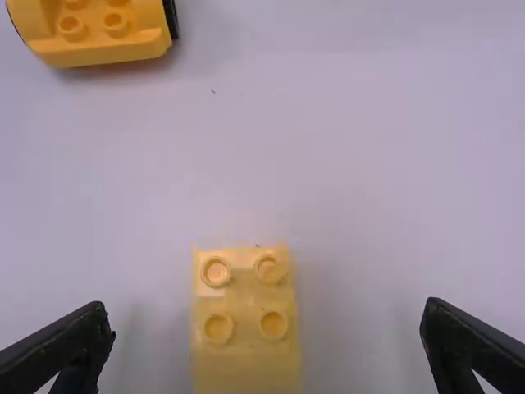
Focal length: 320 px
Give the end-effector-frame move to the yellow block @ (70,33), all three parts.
Left by 2.9 inches, up by 3.0 inches, forward by 2.5 inches

